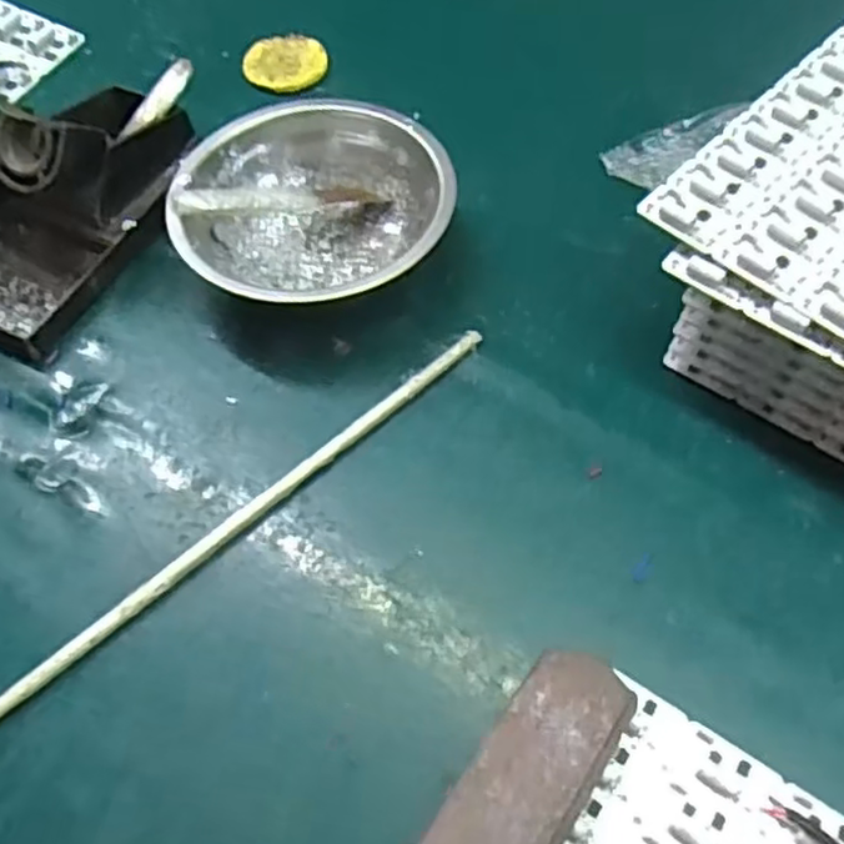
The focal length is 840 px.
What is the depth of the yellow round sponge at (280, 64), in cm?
49.3
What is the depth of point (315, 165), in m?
0.383
